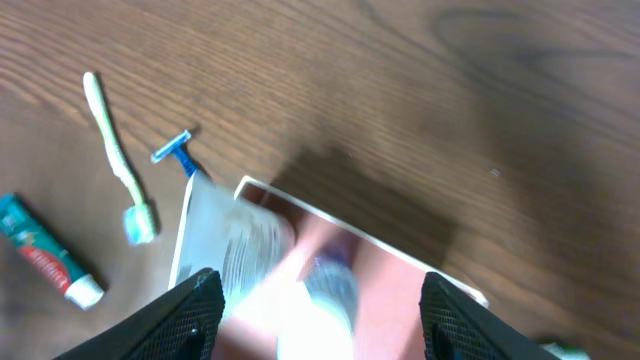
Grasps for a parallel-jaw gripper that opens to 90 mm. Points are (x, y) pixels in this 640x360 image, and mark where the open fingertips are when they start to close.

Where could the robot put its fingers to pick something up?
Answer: [[111, 176], [136, 163]]

